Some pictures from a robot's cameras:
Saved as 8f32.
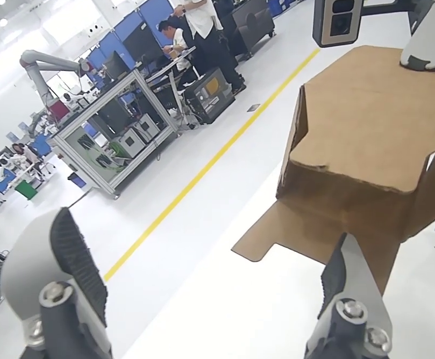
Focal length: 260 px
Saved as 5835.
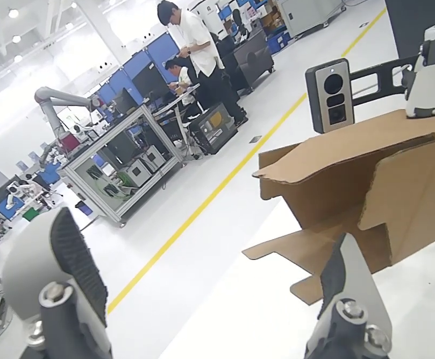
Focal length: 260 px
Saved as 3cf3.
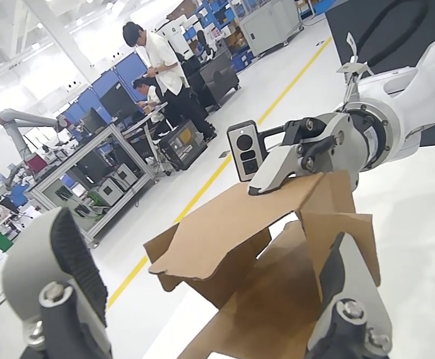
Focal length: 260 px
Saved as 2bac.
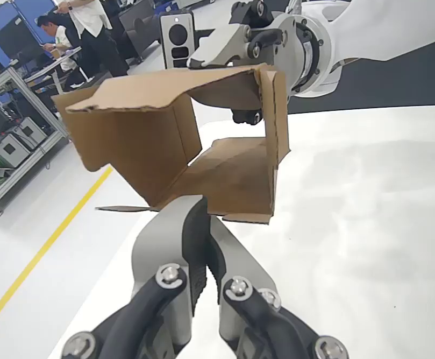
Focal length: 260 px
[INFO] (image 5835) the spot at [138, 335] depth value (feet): 4.7
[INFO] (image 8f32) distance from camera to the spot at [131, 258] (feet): 6.1
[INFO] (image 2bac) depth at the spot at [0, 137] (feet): 8.4
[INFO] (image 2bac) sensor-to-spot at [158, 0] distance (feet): 21.2
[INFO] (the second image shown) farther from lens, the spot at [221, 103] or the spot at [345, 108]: spot at [221, 103]
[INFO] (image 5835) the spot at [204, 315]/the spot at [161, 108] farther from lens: spot at [161, 108]
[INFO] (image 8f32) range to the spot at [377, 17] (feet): 9.4
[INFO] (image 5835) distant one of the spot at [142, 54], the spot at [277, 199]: spot at [142, 54]
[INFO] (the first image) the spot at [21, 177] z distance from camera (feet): 20.2
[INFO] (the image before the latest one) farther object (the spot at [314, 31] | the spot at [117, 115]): spot at [314, 31]
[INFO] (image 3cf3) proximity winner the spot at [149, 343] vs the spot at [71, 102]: spot at [149, 343]
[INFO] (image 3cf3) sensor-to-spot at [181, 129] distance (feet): 10.7
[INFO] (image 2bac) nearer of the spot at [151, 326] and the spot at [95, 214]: spot at [151, 326]
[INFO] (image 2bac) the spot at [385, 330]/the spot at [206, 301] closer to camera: spot at [385, 330]
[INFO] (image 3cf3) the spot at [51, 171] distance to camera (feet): 8.8
